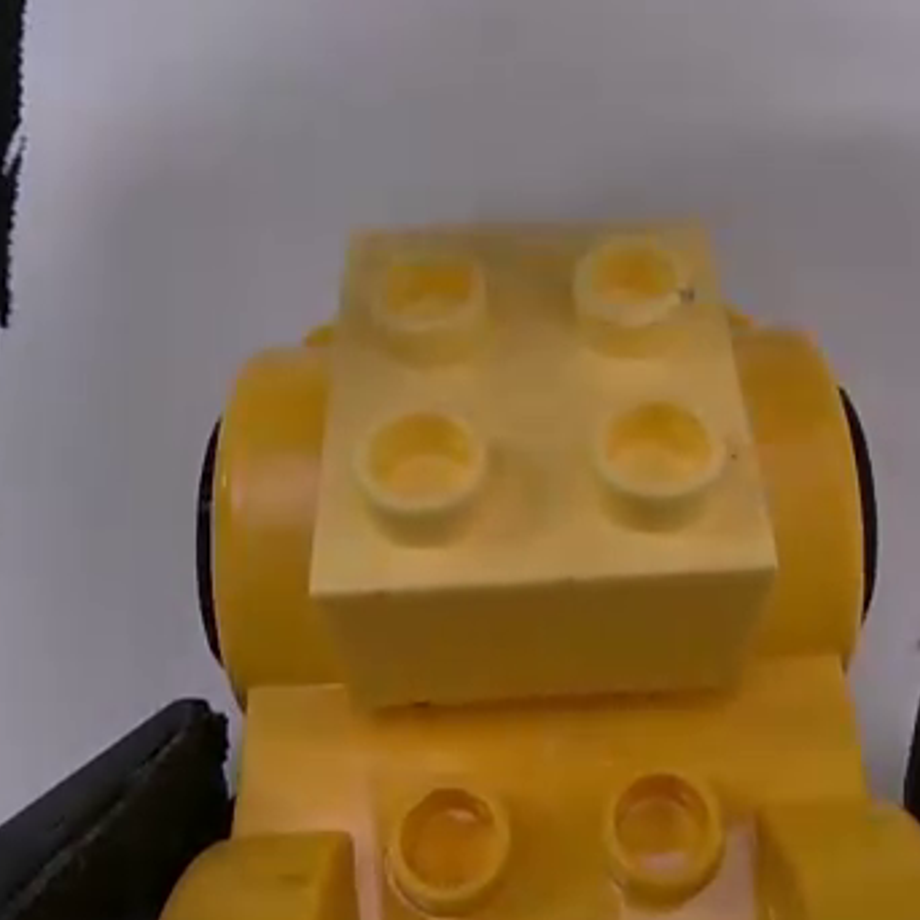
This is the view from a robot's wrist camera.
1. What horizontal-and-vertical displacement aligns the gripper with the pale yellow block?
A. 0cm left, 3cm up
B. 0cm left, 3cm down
A.
